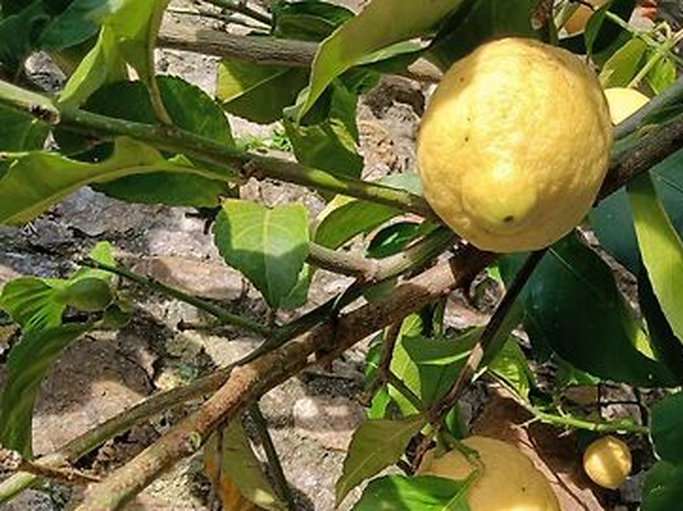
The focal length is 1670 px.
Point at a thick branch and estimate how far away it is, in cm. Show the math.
Pixel: (265, 51)
Endpoints: (159, 36), (438, 74)
Span in pixels = √((438 - 159)² + (74 - 36)²) = 282 px
True span ≈ 11.8 cm
Distance from the camera = focal length · true span / span in pixels = 1670 · 11.8 / 282 = 69.9 cm
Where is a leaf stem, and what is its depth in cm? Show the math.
Pixel: (182, 296)
Endpoints: (85, 259), (270, 332)
Span in pixels = √((270 - 85)² + (332 - 259)²) = 199 px
True span ≈ 7.8 cm
Distance from the camera = focal length · true span / span in pixels = 1670 · 7.8 / 199 = 65.5 cm
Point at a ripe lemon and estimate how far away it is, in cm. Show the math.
Pixel: (514, 144)
Endpoints: (487, 249), (542, 44)
Span in pixels = √((542 - 487)² + (249 - 44)²) = 212 px
True span ≈ 6.7 cm
Distance from the camera = focal length · true span / span in pixels = 1670 · 6.7 / 212 = 52.8 cm
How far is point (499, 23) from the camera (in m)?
0.571
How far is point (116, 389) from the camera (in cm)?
86.1
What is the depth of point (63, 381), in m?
0.854
